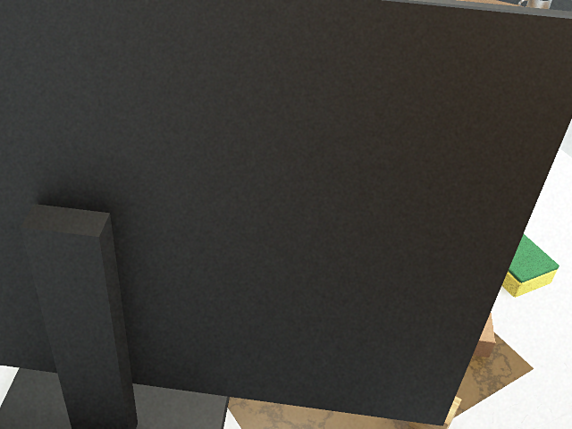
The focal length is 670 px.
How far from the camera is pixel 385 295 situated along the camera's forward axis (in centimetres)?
49.4

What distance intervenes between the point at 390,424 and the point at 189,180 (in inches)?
14.59

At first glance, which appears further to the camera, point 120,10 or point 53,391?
point 53,391

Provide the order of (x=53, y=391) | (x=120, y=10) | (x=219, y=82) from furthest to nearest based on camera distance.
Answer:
(x=53, y=391)
(x=219, y=82)
(x=120, y=10)

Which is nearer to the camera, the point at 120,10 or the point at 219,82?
the point at 120,10

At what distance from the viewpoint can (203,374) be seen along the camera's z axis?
0.581 meters

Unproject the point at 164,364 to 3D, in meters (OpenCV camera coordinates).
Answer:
(-0.106, 0.130, 0.578)

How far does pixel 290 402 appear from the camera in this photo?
23.45 inches

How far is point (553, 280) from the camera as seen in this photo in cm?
85.0

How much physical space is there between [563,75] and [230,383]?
14.63 inches

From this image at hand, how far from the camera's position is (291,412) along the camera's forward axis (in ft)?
2.218

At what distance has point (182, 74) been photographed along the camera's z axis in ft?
1.278

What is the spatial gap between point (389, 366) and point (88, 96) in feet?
1.044

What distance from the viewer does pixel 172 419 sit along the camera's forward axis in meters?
0.648

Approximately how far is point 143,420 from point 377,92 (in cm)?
42.0

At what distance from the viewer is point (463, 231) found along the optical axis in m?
0.447

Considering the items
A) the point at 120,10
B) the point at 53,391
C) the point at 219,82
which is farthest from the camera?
the point at 53,391

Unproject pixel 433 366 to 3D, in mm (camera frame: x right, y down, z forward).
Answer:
(118, 123, 542)

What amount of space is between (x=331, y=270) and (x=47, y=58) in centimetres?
23.7

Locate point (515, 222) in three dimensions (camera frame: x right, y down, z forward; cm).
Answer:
(14.8, 0.6, 43.8)

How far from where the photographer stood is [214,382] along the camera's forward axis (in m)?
0.588

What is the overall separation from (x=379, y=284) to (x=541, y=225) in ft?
1.721
